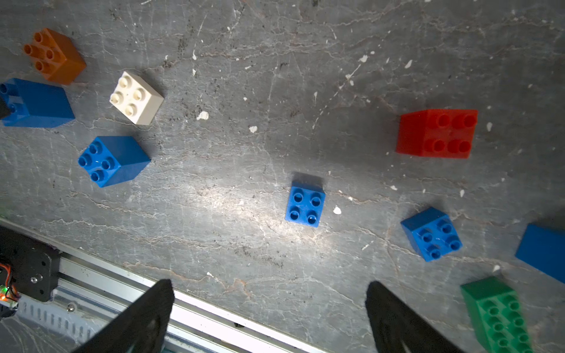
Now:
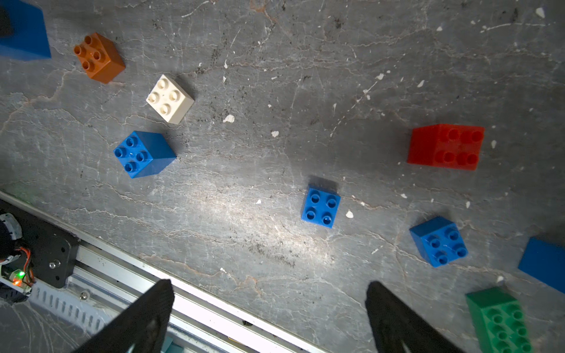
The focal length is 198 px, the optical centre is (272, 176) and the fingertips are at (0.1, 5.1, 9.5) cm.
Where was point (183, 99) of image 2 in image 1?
[149, 98]
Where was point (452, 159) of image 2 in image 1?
[443, 148]
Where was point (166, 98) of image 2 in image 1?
[130, 97]
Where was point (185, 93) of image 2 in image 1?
[152, 91]
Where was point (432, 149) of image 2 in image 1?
[421, 138]
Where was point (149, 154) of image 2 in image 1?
[116, 161]
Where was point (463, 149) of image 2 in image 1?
[455, 136]
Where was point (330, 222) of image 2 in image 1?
[315, 221]
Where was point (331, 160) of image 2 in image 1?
[314, 154]
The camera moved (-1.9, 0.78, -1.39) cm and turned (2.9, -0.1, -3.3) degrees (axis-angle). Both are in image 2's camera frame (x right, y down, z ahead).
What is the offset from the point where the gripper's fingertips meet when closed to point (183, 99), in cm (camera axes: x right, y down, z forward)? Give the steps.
Match in image 1: (149, 98)
Lens distortion: small
Corrected for the turn = (149, 98) rotated by (-2.9, 0.1, 3.3) degrees = (156, 103)
Disparity in x = 156 - 183 = -27 px
Pixels from centre = 156 - 272 = -116 px
Depth = (focal length × move right - pixels from centre × move ahead) / disparity = (198 × (-1.9) - (-116) × (-1.39)) / (-27) = (-376.2 - 161.24) / (-27) = -537.44 / (-27) = 19.9 cm
Right of the camera ≈ -9.0 cm
Down from the camera ≈ -7.2 cm
From the fingertips = (right, down, depth) - fingertips = (-9.0, -7.2, 19.9) - (0.1, 5.1, 9.5) = (-9.1, -12.3, 10.4) cm
Is that point where the fingertips would close? no
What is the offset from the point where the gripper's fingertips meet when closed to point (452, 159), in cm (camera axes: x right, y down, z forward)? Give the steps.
Match in image 1: (443, 148)
Lens distortion: small
Corrected for the turn = (443, 148) rotated by (-2.9, 0.1, 3.3) degrees = (444, 168)
Disparity in y = 168 - 159 = 9 px, too small to triangulate
Estimated depth ≈ 15.5 cm
Right of the camera ≈ 14.2 cm
Down from the camera ≈ -1.2 cm
From the fingertips = (right, down, depth) - fingertips = (14.2, -1.2, 15.5) - (0.1, 5.1, 9.5) = (14.1, -6.3, 6.0) cm
Is that point where the fingertips would close? no
